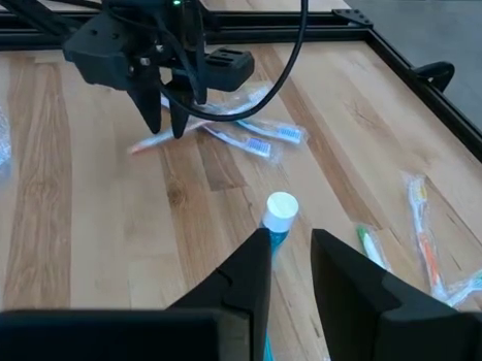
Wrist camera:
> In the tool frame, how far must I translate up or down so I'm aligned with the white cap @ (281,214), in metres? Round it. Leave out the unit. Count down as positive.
0.04
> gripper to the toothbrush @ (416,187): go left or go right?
right
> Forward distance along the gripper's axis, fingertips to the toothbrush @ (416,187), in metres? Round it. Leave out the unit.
0.26
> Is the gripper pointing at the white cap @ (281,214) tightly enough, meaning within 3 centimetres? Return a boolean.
false
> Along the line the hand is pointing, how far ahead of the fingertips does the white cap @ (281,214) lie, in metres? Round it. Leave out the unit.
0.11
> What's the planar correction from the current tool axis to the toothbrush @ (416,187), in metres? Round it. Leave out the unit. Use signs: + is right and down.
[0.17, 0.08]
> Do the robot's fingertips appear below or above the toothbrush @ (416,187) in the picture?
below
